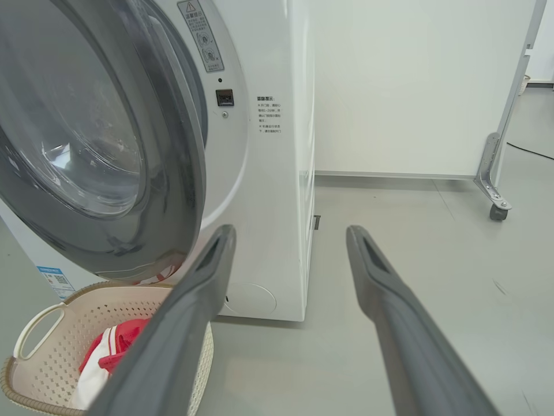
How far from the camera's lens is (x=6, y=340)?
23.46 inches

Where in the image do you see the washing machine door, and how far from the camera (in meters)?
[83, 144], 0.451 meters

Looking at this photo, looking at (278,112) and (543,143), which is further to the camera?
(543,143)

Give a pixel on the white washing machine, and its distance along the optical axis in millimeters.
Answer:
[268,174], 386 millimeters

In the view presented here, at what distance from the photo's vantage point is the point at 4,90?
394 millimetres

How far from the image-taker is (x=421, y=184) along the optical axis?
3.543ft

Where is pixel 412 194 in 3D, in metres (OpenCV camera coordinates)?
(0.489, -0.048, 1.018)

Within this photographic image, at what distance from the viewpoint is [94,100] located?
15.85 inches

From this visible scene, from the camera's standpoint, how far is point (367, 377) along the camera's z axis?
1.616 ft

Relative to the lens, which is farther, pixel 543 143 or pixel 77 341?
pixel 543 143

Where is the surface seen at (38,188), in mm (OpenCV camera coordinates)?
(-375, -31, 439)

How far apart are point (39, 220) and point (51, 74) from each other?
223 millimetres

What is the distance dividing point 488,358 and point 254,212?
509 millimetres

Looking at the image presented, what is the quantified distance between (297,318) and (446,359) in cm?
53.0

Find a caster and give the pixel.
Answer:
(494, 210)

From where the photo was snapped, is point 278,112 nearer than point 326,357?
Yes

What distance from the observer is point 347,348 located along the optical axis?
541mm

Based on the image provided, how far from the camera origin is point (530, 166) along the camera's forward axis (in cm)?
117.2

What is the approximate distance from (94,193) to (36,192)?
0.286 feet

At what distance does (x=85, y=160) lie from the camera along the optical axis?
46.1cm
